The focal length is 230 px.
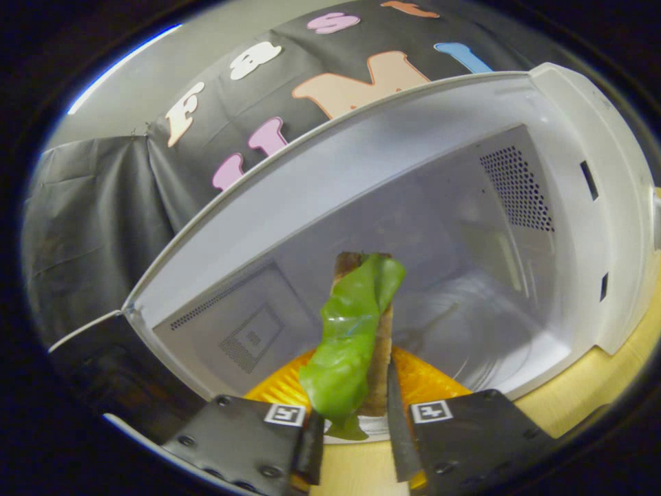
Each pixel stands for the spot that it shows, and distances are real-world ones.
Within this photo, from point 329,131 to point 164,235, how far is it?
34.57 inches

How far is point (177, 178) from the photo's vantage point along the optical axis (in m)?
0.647

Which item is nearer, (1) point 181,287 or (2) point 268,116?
(1) point 181,287

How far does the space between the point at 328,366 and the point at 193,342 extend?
0.417ft

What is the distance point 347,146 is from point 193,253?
0.084 metres

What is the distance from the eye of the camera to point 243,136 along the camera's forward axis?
52.8cm

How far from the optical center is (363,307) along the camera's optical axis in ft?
0.337

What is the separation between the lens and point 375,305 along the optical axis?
10.4 centimetres

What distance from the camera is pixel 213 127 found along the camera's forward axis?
0.553 m

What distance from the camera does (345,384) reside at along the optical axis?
75mm

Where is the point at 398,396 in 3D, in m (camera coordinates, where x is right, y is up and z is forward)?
(0.026, -0.070, 0.069)

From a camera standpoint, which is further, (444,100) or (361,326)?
(361,326)

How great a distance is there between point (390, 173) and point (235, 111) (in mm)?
712

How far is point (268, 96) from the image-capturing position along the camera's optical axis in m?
0.477

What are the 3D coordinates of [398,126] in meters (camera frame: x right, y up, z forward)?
(0.022, 0.047, 0.062)

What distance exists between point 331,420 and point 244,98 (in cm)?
79.6

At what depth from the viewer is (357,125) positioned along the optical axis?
65 millimetres

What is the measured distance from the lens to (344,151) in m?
0.068

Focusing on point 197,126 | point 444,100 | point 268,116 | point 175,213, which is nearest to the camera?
point 444,100

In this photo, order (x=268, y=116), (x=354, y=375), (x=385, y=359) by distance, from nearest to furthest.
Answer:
(x=354, y=375), (x=385, y=359), (x=268, y=116)

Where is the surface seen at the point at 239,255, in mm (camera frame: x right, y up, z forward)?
(-38, -4, 86)

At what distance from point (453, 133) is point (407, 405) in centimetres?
11.7
